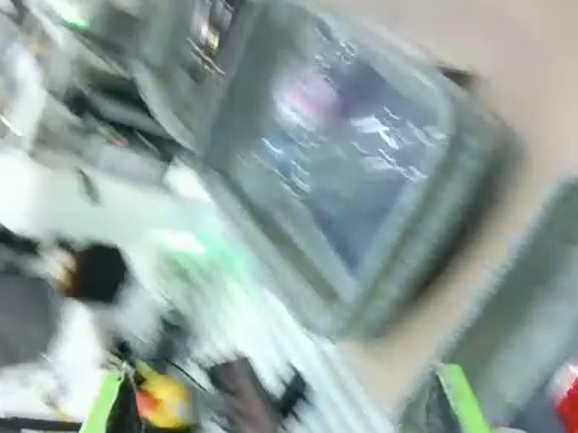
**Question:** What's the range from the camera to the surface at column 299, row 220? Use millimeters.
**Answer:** Around 565 millimeters.

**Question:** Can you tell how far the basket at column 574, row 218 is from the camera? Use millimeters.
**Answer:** Around 315 millimeters.

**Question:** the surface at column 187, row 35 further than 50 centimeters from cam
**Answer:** Yes.

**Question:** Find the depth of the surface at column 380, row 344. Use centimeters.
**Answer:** 46.4 centimeters from the camera.

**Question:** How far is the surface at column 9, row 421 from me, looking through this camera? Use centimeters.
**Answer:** I'd say 61.2 centimeters.

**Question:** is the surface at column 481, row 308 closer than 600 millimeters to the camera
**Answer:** Yes.

